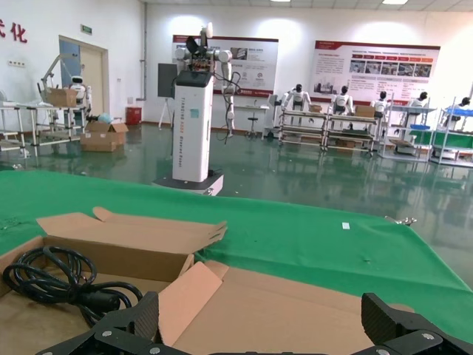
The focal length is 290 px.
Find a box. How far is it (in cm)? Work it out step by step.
Position in the image: (102, 137)
Endpoints: (80, 136), (124, 136)
Span in pixels = 124 - 80 = 44 px
Real span ≈ 70.3 cm
Depth = focal length × real span / span in pixels = 290 × 70.3 / 44 = 463.3 cm
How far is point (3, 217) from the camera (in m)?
0.624
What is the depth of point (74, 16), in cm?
529.3
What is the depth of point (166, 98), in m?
6.885
